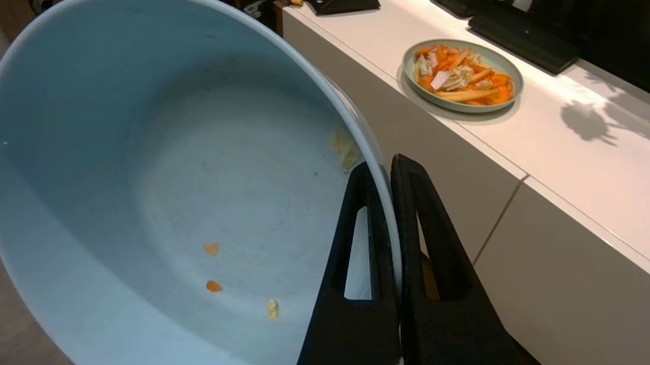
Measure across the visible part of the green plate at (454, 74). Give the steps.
True span ≈ 20.1 cm
Endpoints: (403, 61), (521, 91)
Span in the image = √((521 - 403)² + (91 - 61)²) = 122 px
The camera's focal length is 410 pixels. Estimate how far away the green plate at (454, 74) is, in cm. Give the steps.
Distance = focal length × true span / span in the image = 410 × 20.1 / 122 = 67.5 cm
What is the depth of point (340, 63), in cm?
75.4
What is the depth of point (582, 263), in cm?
53.6
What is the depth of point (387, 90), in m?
0.685
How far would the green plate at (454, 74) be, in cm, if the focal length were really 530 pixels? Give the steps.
Distance = focal length × true span / span in the image = 530 × 20.1 / 122 = 87.3 cm
